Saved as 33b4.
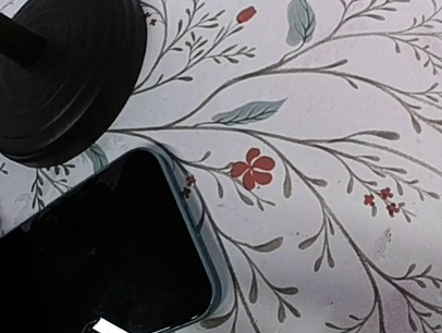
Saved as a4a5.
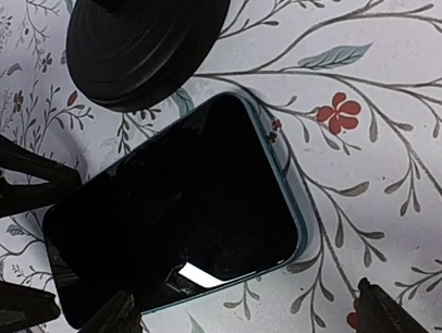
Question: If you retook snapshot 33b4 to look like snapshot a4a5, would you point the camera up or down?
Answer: down

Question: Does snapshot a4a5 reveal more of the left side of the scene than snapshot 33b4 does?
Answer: yes

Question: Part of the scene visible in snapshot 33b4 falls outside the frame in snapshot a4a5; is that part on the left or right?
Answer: right

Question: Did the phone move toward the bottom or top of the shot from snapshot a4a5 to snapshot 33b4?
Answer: bottom

